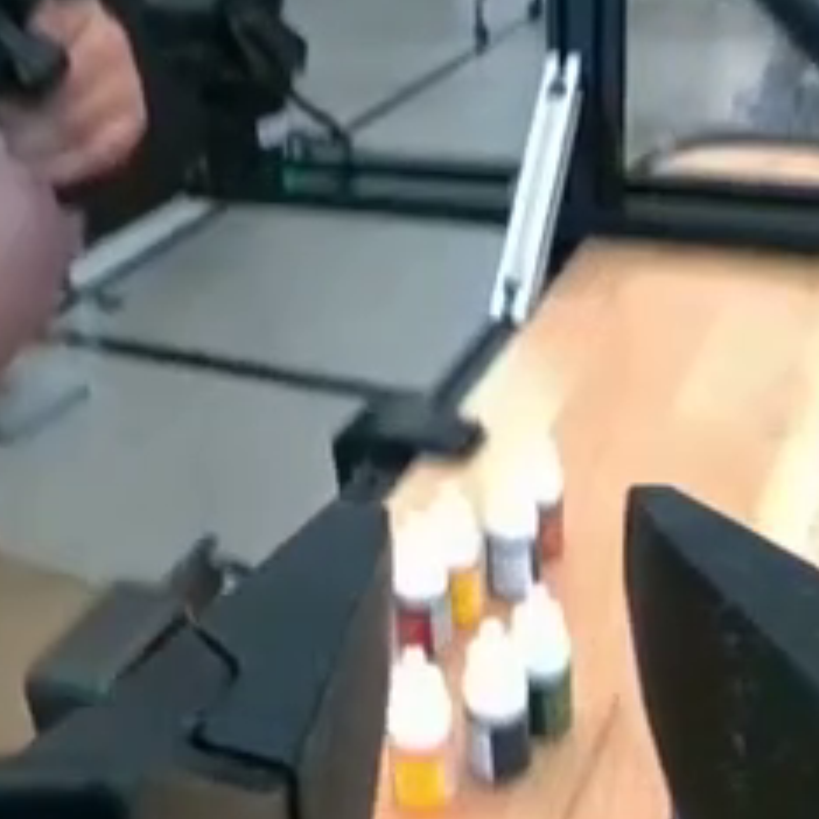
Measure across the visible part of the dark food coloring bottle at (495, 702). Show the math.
Real size: about 4.6 cm
Edge pixels: (490, 621), (501, 781)
Size in the image = sqrt((501 - 490)^2 + (781 - 621)^2) = 160 px
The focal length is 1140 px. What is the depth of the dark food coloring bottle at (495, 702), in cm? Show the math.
Distance from the camera = focal length * real size / size in the image = 1140 * 4.6 / 160 = 32.8 cm
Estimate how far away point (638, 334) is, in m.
0.557
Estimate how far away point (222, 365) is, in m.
2.293
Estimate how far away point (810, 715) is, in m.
0.069
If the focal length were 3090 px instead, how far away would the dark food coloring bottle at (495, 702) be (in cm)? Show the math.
Distance from the camera = focal length * real size / size in the image = 3090 * 4.6 / 160 = 88.8 cm
